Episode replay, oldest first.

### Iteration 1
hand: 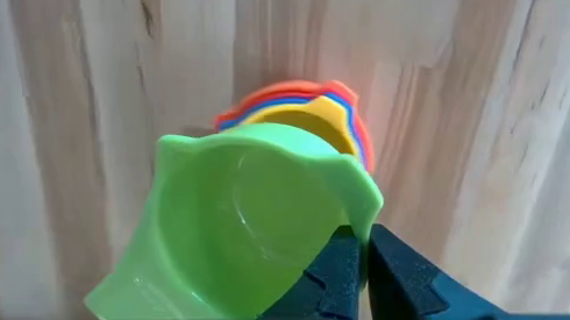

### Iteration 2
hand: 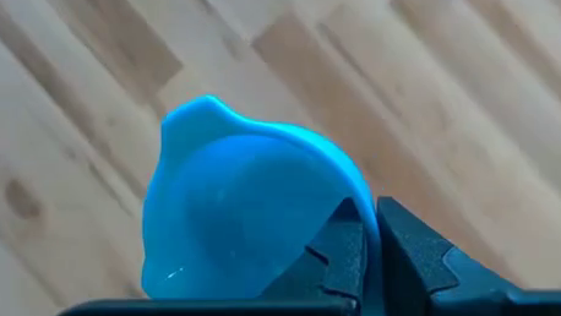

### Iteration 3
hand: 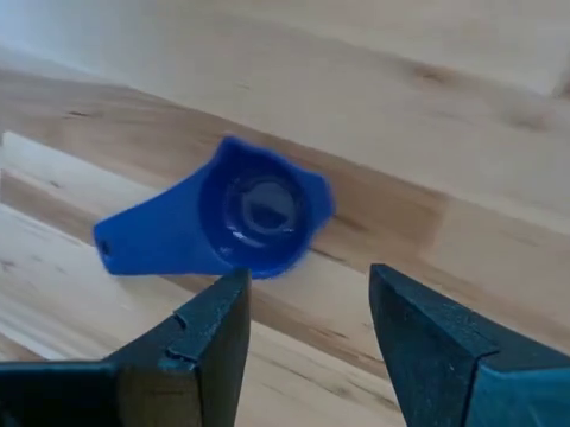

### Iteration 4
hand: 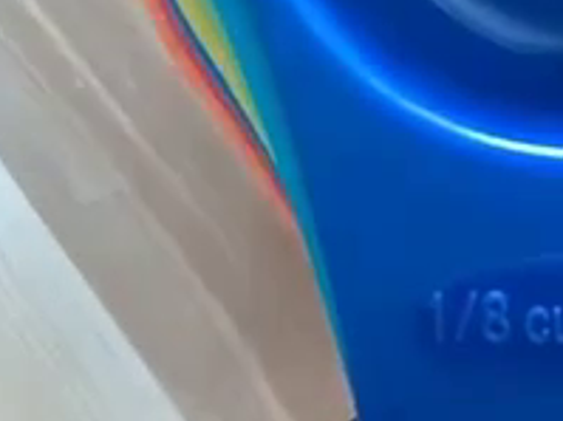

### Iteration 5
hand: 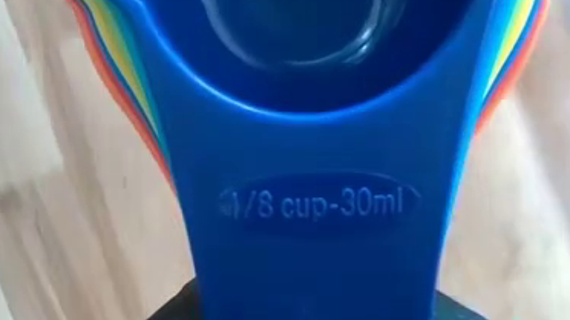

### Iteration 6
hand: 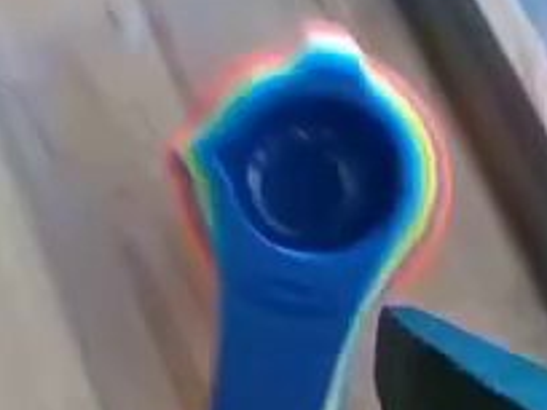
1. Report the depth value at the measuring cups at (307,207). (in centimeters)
25.7
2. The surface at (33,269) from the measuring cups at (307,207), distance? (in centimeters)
11.6
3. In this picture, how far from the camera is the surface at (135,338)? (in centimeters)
31.4
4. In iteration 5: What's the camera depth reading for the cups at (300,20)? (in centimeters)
8.0
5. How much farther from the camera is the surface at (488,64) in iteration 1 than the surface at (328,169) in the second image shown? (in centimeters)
12.4
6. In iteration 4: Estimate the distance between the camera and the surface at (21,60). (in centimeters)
16.3
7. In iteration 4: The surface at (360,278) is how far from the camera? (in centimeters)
7.0
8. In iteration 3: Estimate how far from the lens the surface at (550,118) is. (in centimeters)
13.9
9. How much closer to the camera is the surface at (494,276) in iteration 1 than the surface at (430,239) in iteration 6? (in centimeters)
5.5
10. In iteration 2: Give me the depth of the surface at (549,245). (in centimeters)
25.7
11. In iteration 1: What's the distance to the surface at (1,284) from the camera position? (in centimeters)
32.1
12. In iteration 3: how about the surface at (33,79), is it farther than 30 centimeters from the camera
no
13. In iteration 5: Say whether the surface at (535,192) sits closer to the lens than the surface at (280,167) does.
no
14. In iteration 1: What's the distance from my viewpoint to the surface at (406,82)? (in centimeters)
23.8
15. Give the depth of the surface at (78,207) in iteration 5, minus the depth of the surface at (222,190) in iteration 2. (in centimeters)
7.8
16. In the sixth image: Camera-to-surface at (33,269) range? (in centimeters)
31.5
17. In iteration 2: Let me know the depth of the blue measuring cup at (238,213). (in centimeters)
12.3
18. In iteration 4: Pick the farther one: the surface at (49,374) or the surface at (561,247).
surface at (49,374)
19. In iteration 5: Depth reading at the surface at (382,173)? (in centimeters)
6.8
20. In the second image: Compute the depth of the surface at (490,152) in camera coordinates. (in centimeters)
26.2
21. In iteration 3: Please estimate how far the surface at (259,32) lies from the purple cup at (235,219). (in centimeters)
8.1
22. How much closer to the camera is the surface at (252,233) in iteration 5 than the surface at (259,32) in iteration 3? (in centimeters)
9.3
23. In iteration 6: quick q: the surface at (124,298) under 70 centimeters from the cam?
yes
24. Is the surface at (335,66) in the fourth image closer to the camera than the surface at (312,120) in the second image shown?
yes
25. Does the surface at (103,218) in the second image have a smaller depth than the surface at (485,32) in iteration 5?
no
